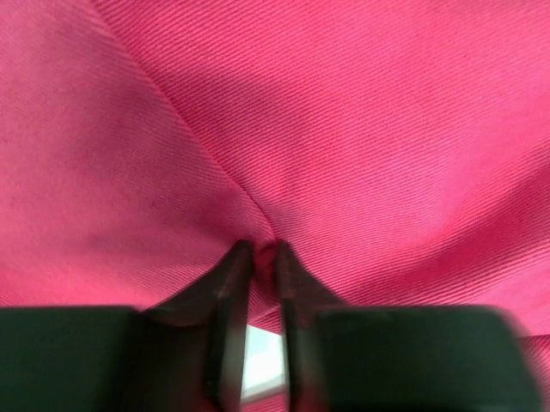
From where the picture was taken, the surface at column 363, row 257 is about 14 cm away.
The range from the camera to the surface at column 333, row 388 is 3 cm.
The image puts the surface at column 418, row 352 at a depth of 3 cm.
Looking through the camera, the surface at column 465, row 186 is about 13 cm away.
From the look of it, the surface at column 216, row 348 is 7 cm from the camera.
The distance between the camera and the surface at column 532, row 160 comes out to 12 cm.
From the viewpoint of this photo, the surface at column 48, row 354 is 3 cm away.
